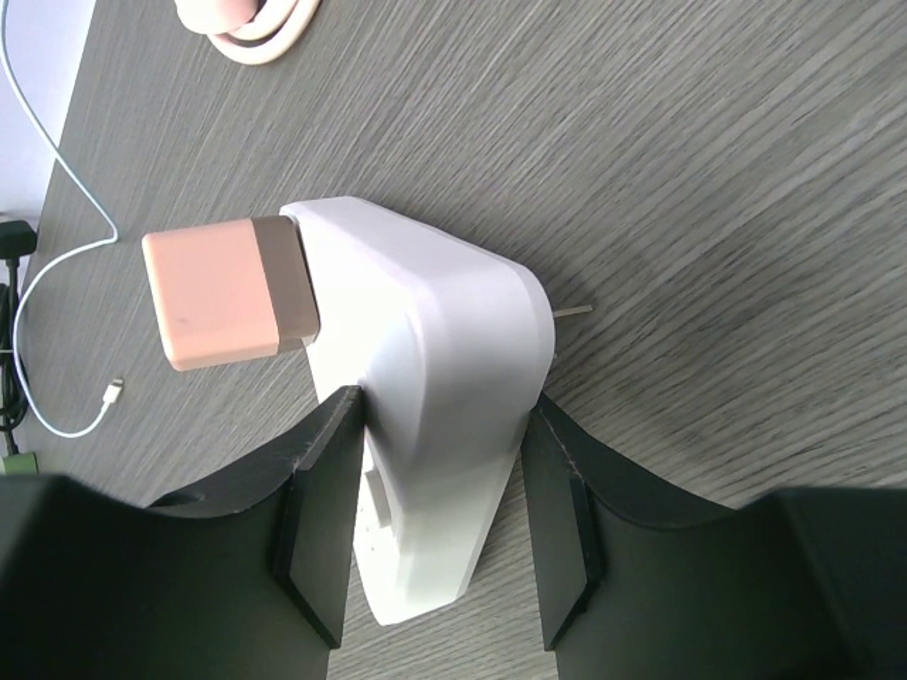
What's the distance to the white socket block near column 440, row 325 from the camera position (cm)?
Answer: 10.9 cm.
